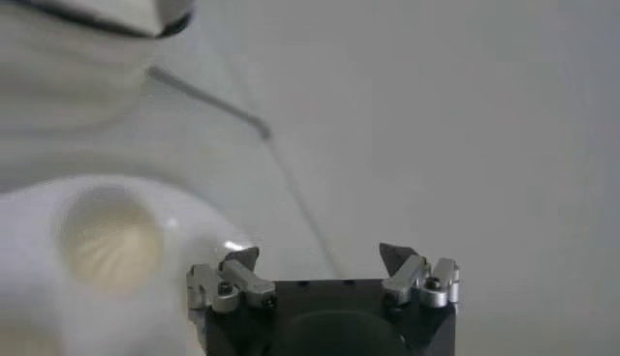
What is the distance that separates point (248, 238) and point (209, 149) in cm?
15.9

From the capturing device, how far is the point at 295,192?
1.881ft

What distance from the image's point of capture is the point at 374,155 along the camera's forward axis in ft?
1.65

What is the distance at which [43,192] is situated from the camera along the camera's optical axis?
10.89 inches

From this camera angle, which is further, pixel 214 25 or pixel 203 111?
pixel 214 25

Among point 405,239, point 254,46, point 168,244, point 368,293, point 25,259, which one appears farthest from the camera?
point 254,46

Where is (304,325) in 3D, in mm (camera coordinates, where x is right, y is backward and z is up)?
(-3, -130, -58)

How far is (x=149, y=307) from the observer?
30.9 cm

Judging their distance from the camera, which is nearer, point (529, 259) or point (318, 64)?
point (529, 259)

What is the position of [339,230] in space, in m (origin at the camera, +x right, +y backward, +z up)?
(0.046, -0.537, -0.079)

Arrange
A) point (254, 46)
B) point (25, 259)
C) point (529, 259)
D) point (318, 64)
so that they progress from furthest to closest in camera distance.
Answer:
1. point (254, 46)
2. point (318, 64)
3. point (529, 259)
4. point (25, 259)

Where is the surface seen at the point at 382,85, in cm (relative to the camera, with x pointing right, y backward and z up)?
(10.9, -49.4, 15.2)

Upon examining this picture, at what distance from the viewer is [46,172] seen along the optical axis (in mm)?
314

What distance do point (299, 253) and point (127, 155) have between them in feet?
0.95

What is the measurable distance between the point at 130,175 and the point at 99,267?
12.3cm

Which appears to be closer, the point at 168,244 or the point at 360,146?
the point at 168,244

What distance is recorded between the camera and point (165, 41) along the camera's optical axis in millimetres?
598

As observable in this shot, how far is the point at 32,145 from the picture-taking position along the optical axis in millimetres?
318

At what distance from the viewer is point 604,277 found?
1.205ft

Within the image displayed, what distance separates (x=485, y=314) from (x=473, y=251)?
8.9 cm

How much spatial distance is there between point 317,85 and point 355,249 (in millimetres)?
284

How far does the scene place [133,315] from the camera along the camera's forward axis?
0.966 ft

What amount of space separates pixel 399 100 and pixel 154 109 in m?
0.37
